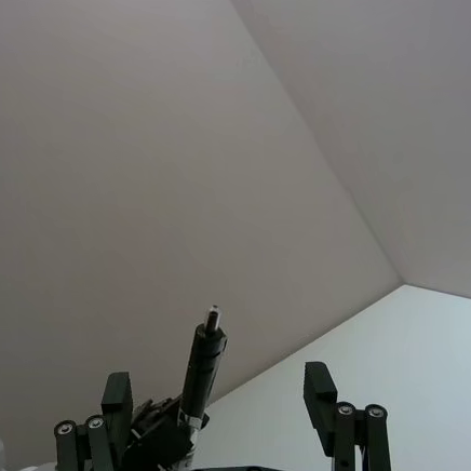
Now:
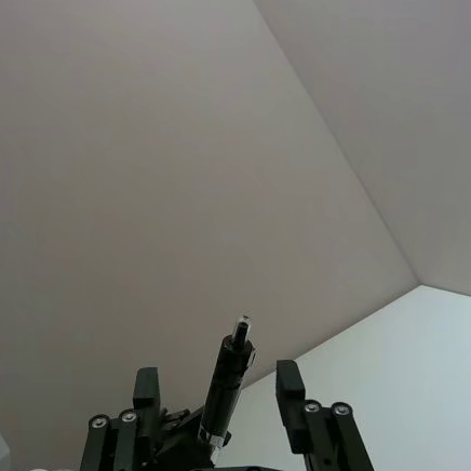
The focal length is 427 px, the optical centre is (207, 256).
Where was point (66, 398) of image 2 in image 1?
[60, 400]
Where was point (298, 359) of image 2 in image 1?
[288, 358]
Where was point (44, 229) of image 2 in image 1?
[36, 234]
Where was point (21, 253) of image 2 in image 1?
[13, 258]
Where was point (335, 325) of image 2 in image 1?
[323, 324]
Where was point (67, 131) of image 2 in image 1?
[58, 138]
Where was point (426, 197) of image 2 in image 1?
[406, 198]
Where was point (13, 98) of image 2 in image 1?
[4, 107]
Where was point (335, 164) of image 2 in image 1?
[320, 167]
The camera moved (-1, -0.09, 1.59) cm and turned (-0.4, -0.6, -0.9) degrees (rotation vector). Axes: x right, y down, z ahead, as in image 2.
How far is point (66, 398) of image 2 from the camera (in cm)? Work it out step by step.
In image 1: (60, 400)
Lens distortion: small
Without the rotation = (60, 400) rotated by (0.4, 0.6, 0.9) degrees = (63, 394)
Shift in y = 394 - 398 = -4 px, too small to triangulate
Depth ~ 73.0 cm
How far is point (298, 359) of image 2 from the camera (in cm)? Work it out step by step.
In image 1: (288, 358)
Lens distortion: small
Without the rotation = (288, 358) rotated by (0.4, 0.6, 0.9) degrees = (291, 356)
Shift in x = 291 - 298 = -7 px, too small to triangulate
Depth ~ 75.6 cm
